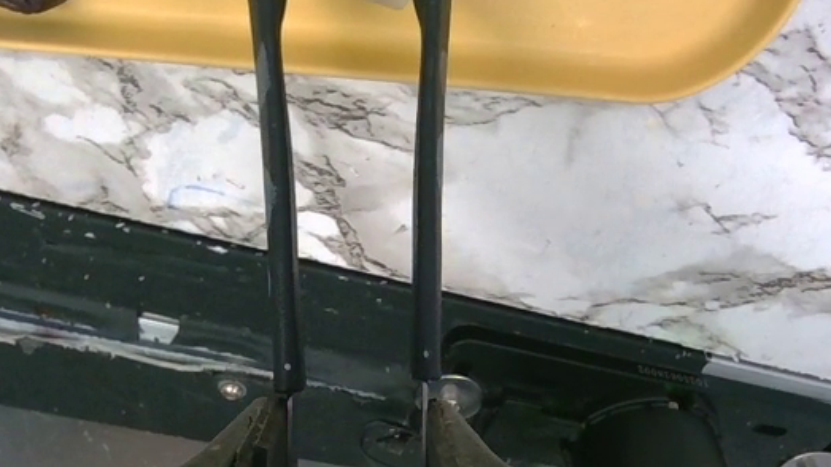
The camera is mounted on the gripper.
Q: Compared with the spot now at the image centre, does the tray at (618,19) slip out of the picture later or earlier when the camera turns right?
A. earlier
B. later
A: B.
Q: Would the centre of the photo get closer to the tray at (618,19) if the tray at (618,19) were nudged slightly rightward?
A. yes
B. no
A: B.
